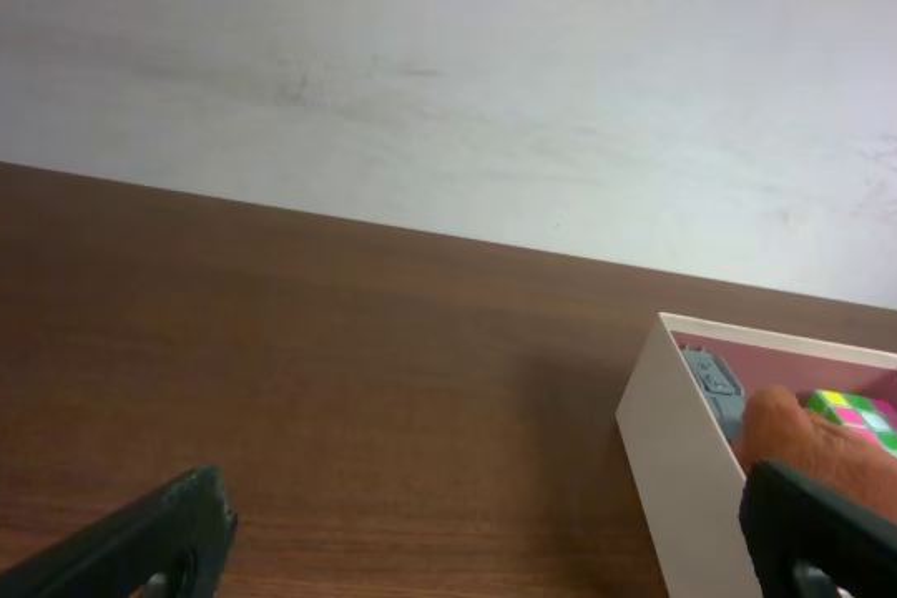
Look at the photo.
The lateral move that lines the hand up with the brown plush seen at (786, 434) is 13 centimeters to the right.
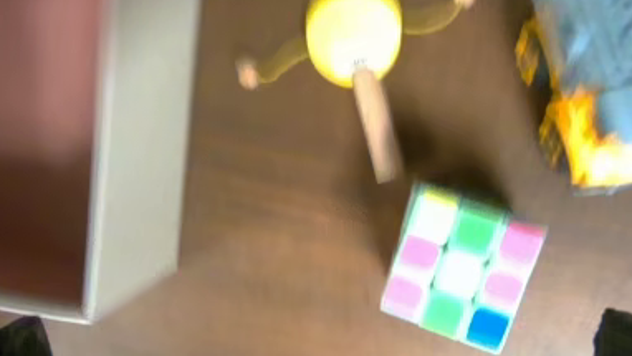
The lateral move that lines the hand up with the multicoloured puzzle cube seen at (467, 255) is 7 centimeters to the right.
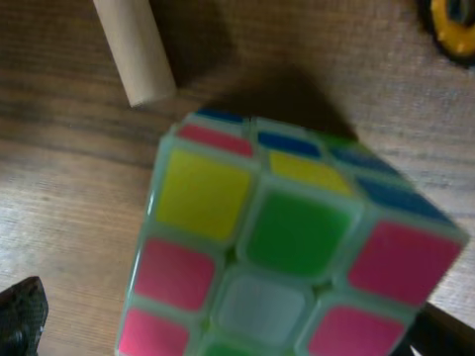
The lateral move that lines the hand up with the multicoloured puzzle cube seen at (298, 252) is 2 centimeters to the right.
